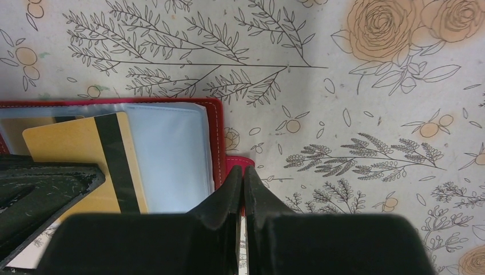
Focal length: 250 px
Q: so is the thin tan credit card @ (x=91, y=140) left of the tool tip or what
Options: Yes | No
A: Yes
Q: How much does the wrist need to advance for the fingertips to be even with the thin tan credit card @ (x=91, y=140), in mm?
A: 17 mm
